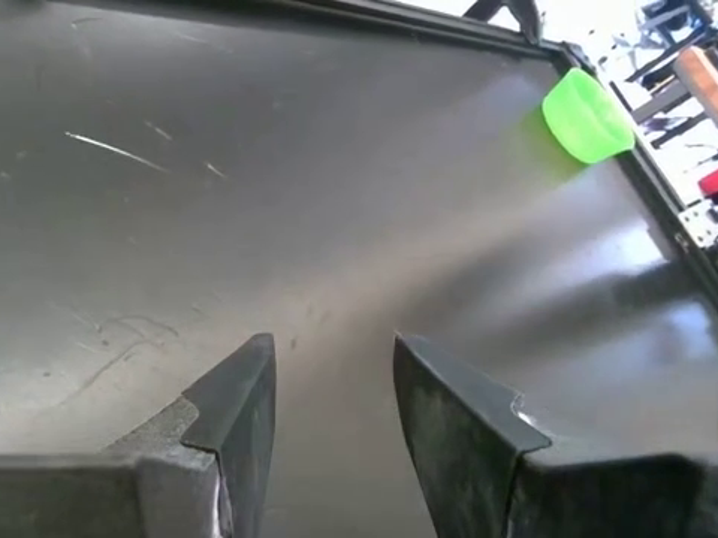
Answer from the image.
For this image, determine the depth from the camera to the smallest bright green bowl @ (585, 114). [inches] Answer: Around 18.3 inches
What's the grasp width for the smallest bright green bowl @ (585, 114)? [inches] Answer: Around 3.7 inches
